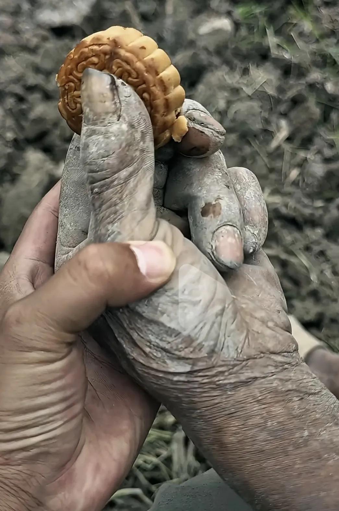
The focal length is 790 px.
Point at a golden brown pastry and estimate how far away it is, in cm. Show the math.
Position in the image: (133, 71)
Edges: (68, 54), (183, 102)
Size in the image = √((183 - 68)² + (102 - 54)²) = 125 px
Physical size ≈ 5.2 cm
Distance = focal length × physical size / size in the image = 790 × 5.2 / 125 = 32.9 cm
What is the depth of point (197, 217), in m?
0.366
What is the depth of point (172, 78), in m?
0.333
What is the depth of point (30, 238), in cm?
44.0
